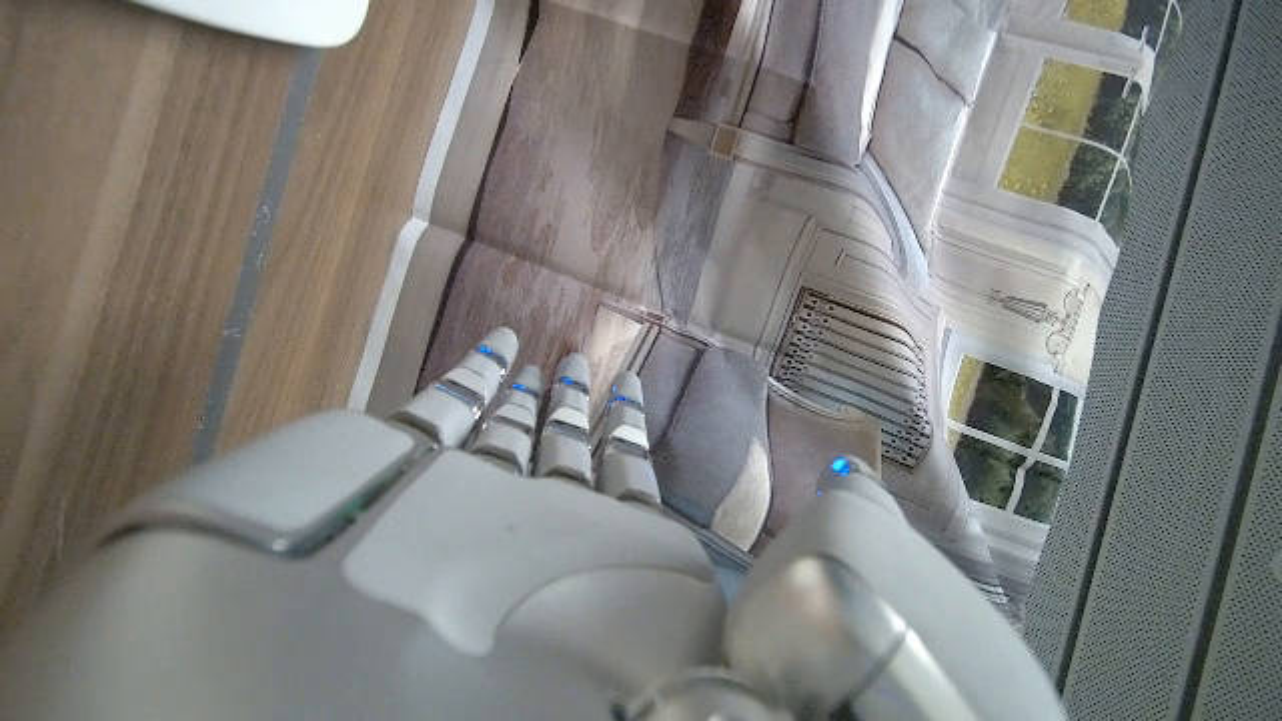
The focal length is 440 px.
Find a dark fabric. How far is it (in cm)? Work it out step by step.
Location: (718, 423)
Opposite edges: (675, 415), (747, 451)
Size in pixels = √((747 - 675)² + (451 - 415)²) = 80 px
True size ≈ 8.8 cm
Depth = focal length · true size / size in pixels = 440 · 8.8 / 80 = 48.4 cm
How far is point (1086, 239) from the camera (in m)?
0.551
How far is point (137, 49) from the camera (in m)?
0.156
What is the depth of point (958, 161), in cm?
56.4
